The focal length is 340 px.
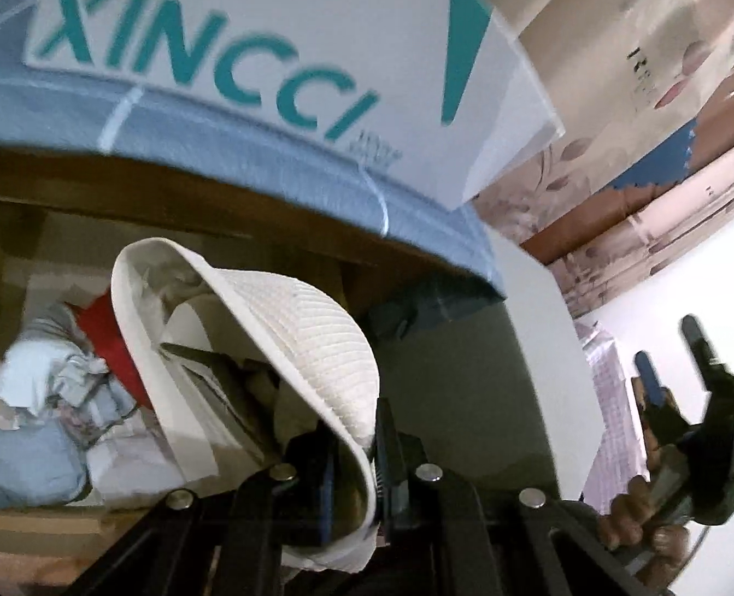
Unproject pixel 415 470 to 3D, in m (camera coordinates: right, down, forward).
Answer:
(0.012, 0.043, 0.075)

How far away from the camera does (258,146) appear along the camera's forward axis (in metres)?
0.123

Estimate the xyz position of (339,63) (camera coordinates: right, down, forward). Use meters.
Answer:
(-0.011, -0.107, 0.125)

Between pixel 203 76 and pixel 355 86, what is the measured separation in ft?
0.235

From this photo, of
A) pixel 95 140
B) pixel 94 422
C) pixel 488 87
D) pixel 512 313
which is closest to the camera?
pixel 95 140

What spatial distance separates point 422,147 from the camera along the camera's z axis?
188 millimetres

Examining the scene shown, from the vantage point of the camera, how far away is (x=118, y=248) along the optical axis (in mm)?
262

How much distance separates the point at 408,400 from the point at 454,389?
0.070 meters

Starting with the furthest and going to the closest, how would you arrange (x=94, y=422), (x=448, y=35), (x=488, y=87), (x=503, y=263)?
(x=503, y=263)
(x=94, y=422)
(x=488, y=87)
(x=448, y=35)

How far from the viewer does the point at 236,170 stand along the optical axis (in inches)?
4.34

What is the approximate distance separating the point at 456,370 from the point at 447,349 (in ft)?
0.092

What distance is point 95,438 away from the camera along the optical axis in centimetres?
17.1

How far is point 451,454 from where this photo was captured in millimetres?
371

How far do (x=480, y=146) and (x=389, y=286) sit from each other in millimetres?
197

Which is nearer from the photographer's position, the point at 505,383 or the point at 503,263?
the point at 505,383

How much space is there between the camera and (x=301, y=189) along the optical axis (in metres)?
0.132

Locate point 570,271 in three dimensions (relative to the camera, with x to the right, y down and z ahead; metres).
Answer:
(0.950, -0.133, 1.353)

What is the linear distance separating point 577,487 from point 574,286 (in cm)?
125.2

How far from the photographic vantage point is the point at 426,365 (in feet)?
1.373

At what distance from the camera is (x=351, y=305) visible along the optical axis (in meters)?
0.385

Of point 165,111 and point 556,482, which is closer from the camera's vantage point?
point 165,111

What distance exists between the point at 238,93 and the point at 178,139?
5.2 cm

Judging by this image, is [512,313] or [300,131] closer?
[300,131]
